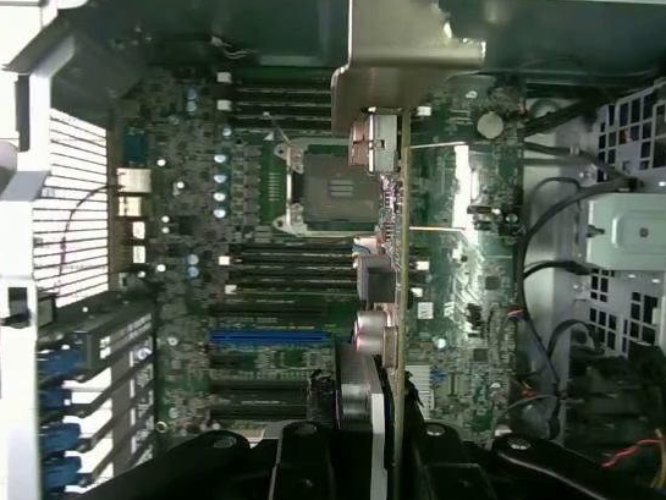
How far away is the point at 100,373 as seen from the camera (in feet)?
0.927

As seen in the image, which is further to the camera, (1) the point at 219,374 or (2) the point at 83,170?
(1) the point at 219,374

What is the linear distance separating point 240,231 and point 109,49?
0.152 m

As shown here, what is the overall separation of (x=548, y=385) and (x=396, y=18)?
361mm

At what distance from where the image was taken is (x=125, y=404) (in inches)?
12.74

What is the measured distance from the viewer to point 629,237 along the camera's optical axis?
296mm

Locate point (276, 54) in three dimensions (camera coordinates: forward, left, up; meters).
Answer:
(0.349, 0.041, 0.142)

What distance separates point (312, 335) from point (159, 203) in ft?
0.508

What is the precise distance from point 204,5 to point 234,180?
0.466ft

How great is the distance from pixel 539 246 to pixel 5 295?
0.360m

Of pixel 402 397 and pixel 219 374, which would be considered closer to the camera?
pixel 402 397

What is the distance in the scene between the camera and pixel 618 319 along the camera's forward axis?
0.351 meters

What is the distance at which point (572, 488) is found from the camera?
8.6 cm

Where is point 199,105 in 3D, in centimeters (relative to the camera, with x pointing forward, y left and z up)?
(36.5, 10.1, 10.9)

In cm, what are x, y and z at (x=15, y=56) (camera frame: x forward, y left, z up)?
(22.0, 14.5, 8.8)

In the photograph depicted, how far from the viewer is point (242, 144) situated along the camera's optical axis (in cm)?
36.7

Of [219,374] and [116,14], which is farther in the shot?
[219,374]

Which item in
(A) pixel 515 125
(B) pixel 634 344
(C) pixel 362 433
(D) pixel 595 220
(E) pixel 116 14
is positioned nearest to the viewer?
(C) pixel 362 433

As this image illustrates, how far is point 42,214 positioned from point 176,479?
202mm

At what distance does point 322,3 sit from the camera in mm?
240

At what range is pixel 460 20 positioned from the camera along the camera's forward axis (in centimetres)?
26.0

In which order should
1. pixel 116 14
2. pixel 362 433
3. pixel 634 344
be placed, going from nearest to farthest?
pixel 362 433
pixel 116 14
pixel 634 344

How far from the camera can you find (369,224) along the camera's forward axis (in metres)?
0.372
